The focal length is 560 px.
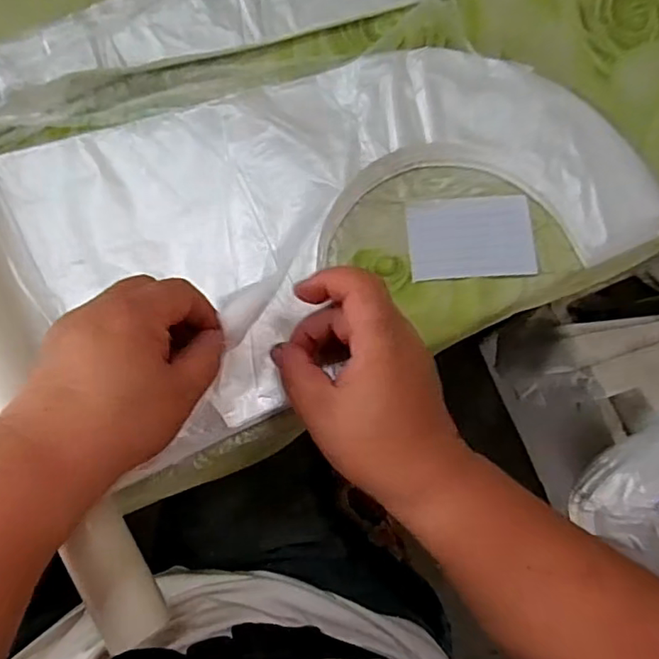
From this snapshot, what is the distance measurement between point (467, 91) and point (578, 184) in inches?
3.90

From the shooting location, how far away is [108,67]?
1.307 feet

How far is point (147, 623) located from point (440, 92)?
39.1 centimetres

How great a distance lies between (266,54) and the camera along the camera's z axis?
16.94 inches

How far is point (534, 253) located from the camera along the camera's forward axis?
41.6 centimetres

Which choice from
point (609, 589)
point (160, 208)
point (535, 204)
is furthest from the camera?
point (535, 204)

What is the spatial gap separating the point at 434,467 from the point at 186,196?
0.239 m

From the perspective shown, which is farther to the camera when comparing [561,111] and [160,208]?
[561,111]

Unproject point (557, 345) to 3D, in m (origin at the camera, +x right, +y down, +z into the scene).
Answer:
(0.316, 0.030, 0.837)

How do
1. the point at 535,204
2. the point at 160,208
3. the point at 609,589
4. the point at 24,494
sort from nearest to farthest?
the point at 24,494, the point at 609,589, the point at 160,208, the point at 535,204

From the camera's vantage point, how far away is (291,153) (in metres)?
0.393

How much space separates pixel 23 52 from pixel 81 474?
305mm

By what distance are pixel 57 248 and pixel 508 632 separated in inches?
13.87

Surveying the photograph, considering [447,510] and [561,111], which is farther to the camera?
[561,111]

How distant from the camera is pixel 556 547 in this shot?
0.290m

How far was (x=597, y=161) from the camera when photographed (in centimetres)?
42.5

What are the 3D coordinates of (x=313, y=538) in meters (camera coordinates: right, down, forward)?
(-0.015, 0.171, 0.438)

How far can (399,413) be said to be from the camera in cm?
29.4

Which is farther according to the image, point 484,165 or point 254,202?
point 484,165

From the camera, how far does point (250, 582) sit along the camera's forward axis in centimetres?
36.9

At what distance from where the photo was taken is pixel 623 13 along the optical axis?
1.587ft

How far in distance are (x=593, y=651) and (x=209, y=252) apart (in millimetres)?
321

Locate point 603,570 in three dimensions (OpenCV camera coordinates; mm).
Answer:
(141, 128, 295)
